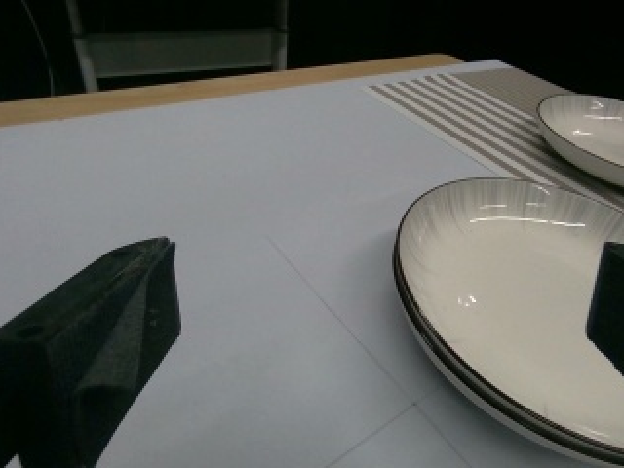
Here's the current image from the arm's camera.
- What distance is pixel (541, 367) from the camera at, in m? Reply in plain English.
- It's 0.200 metres away.
- What distance is pixel (305, 373) from the camera at, in m? Reply in plain English.
- It's 0.198 metres away.
- What distance is pixel (88, 166) from the camera at, in m? Reply in plain English.
- It's 0.317 metres away.
- What distance is pixel (389, 80) from the camera at, in m? Reply in plain English.
- It's 0.512 metres away.
- What distance is pixel (350, 24) from the camera at, in m? Reply in plain English.
- It's 1.548 metres away.
- What distance is pixel (461, 82) from the camera at, in m? Reply in plain English.
- It's 0.531 metres away.
- Tell me the distance from the camera to pixel (291, 240). Use m. Reply in plain English.
- Around 0.272 metres.
